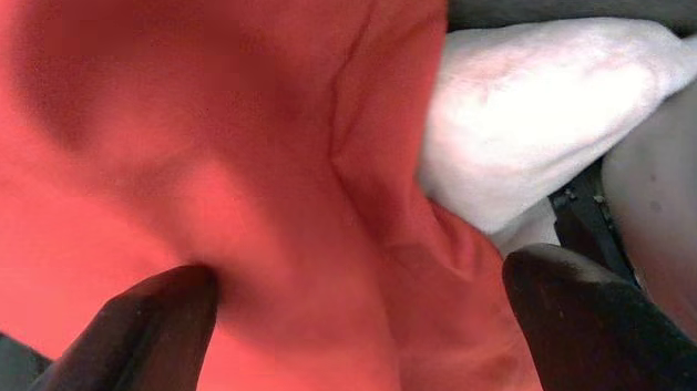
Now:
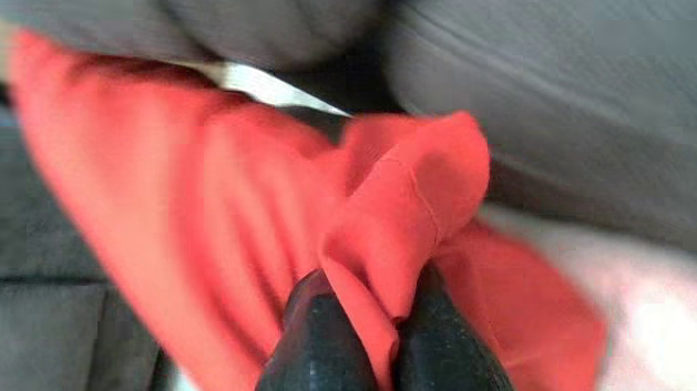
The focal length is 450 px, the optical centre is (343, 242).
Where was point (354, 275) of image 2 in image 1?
moved
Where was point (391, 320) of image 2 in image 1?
moved
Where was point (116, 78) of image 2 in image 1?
out of view
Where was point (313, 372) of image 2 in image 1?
moved
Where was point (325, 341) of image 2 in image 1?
moved
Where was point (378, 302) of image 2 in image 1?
moved
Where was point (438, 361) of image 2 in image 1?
on the gripper
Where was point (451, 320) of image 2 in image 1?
on the gripper
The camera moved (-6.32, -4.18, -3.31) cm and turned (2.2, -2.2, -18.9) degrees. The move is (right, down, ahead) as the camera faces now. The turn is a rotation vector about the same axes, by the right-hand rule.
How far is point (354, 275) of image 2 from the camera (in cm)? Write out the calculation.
In image 1: it moved, so can't triangulate
Depth ≈ 6.7 cm
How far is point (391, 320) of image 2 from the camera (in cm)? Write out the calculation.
In image 1: it moved, so can't triangulate
Depth ≈ 6.5 cm
